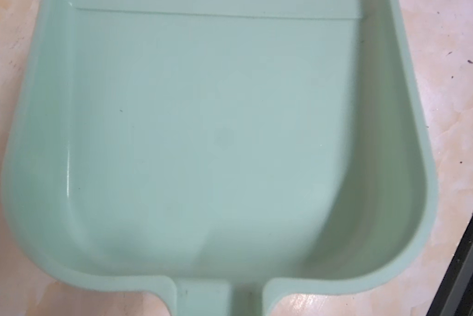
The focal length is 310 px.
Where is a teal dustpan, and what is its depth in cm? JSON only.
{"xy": [218, 171], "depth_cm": 12.7}
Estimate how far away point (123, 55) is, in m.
0.13
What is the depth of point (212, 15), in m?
0.14
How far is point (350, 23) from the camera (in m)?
0.14
